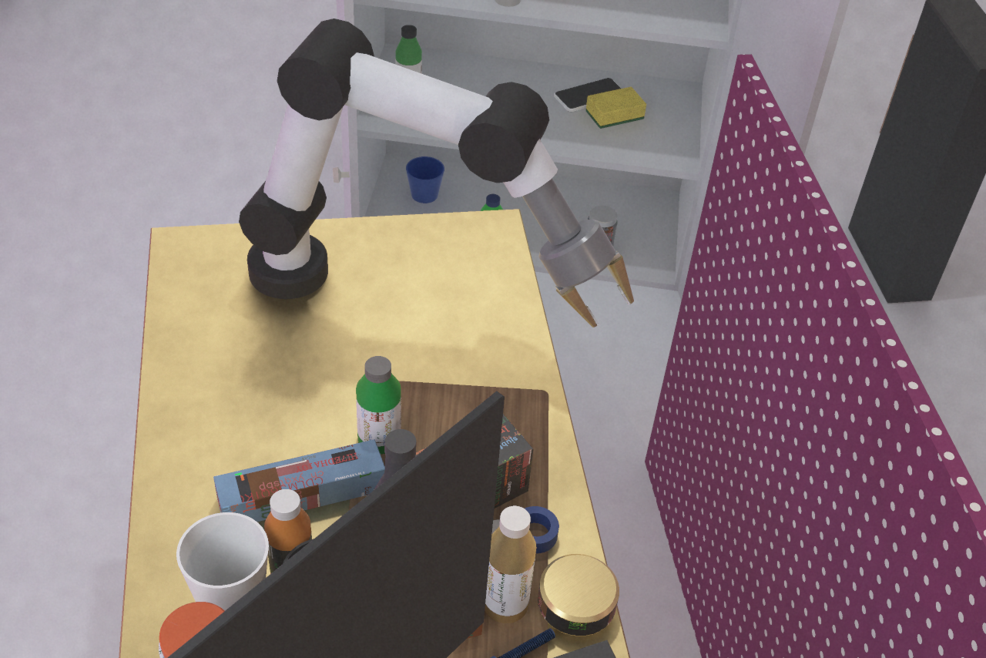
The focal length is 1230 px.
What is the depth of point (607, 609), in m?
1.286
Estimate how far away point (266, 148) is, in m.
2.894
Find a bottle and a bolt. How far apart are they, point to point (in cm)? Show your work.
Bottle: pixel (377, 402), depth ≈ 139.4 cm
Bolt: pixel (529, 645), depth ≈ 127.4 cm
Gap in the image plane ≈ 29.7 cm
Depth gap = 139.4 - 127.4 = 12.0 cm
Straight-line distance = √(gap in the image plane² + depth gap²) = √(29.7² + 12.0²) = 32.0 cm
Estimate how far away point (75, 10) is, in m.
3.265
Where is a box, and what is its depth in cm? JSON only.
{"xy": [303, 477], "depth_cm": 137.6}
